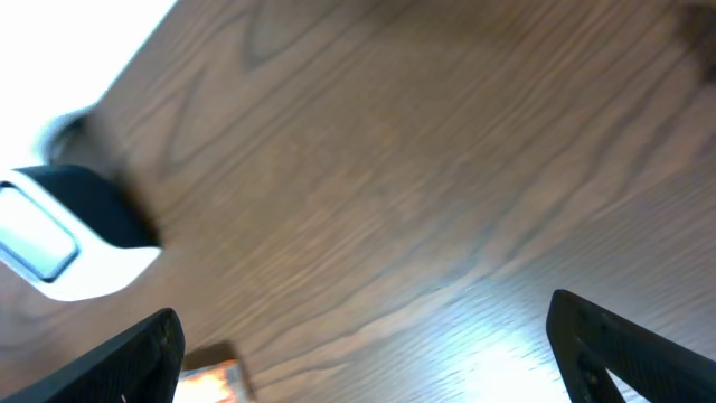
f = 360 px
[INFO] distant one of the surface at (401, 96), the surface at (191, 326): The surface at (191, 326).
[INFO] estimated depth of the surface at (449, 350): 277mm.
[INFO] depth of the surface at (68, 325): 416mm.
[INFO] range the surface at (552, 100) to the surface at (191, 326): 368mm.
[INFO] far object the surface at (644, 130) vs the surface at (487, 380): The surface at (487, 380).
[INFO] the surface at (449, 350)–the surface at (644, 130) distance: 199mm.
